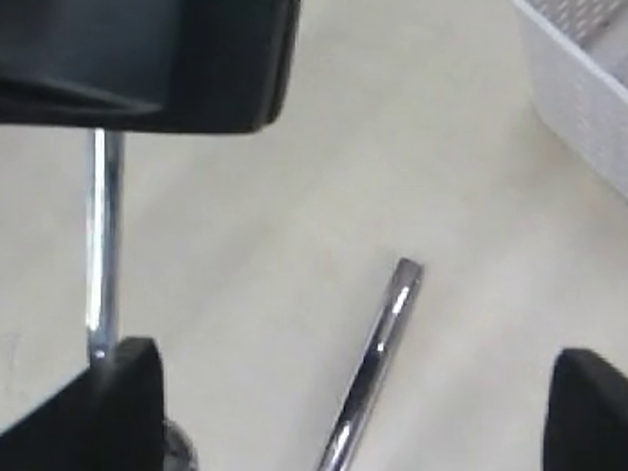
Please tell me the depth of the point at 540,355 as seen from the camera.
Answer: 12.4 in
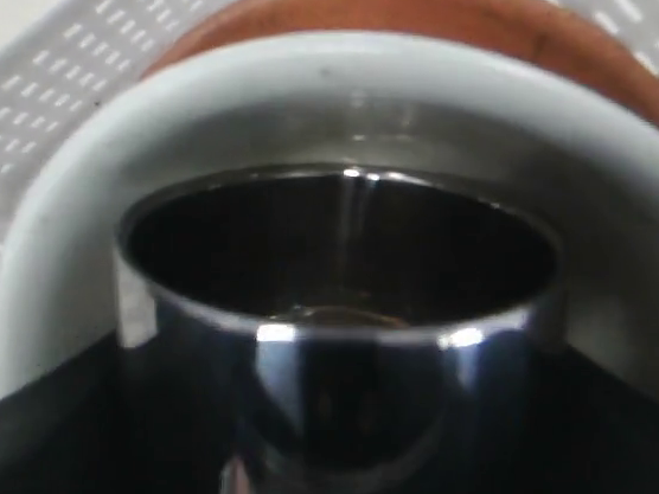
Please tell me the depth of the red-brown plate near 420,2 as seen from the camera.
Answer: 4.5 in
